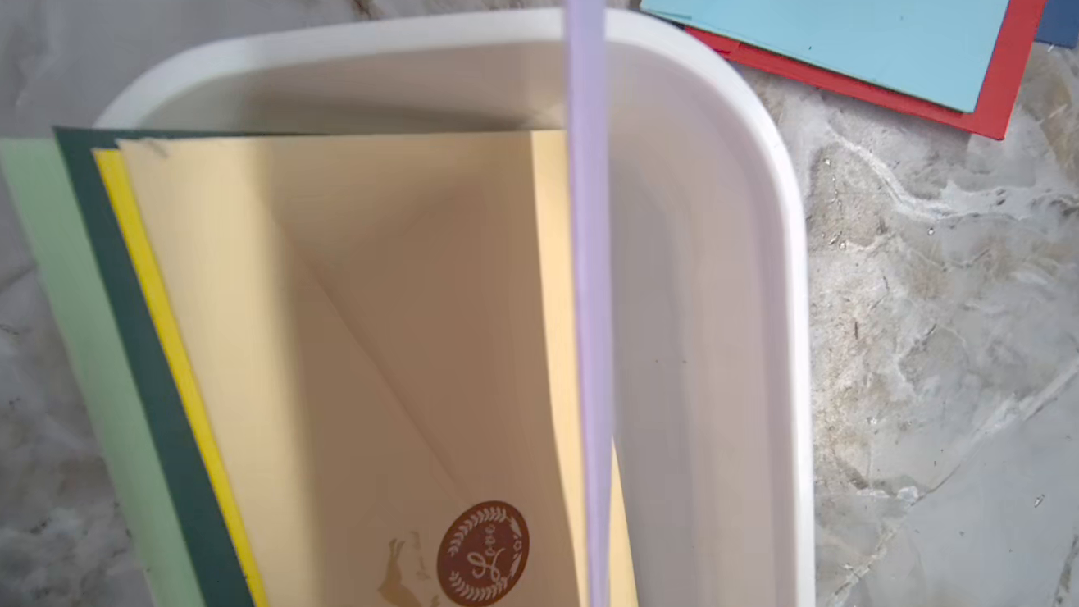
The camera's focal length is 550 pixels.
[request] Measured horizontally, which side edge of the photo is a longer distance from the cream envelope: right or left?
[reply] right
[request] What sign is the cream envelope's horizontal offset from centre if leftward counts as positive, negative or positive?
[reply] positive
